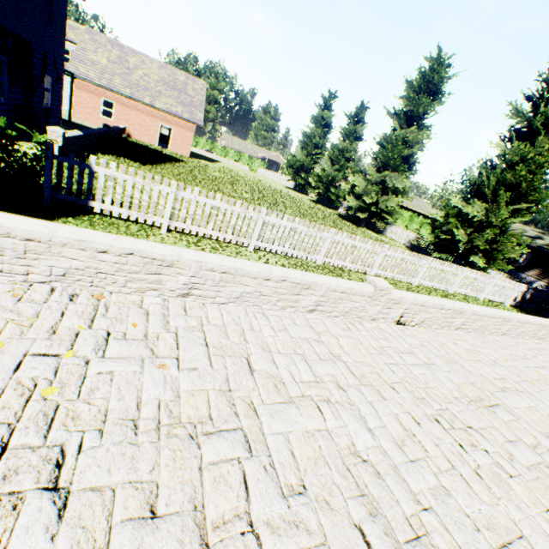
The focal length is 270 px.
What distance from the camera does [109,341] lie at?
3.22m

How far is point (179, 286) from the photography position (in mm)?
4363

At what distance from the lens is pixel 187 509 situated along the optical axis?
205cm

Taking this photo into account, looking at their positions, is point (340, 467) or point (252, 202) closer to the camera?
point (340, 467)

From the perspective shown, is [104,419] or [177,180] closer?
[104,419]

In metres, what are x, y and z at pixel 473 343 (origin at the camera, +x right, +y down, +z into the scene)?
(5.41, 1.87, 7.45)

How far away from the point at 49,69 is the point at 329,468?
2071 cm

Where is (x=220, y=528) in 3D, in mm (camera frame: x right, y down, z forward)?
(-400, 1866, 2014)

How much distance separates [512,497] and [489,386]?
9.19 ft

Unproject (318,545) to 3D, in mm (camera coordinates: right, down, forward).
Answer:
(342, 2104, 2127)

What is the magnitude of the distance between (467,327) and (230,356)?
751 centimetres

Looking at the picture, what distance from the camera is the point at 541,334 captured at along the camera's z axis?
32.4 feet

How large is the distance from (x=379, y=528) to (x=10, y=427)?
124 inches

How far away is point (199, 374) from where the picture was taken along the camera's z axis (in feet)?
10.6

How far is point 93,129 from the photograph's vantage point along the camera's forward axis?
1423 cm

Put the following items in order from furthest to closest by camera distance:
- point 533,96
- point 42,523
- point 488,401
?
point 533,96
point 488,401
point 42,523

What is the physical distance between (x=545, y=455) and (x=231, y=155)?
7592 cm

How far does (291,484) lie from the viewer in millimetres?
2473

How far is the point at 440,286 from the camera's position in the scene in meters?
12.1

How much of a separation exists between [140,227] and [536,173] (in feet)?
59.1

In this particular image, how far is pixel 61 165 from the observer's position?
5.91 metres

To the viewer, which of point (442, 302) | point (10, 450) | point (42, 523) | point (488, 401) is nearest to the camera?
point (42, 523)

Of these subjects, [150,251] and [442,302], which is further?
[442,302]
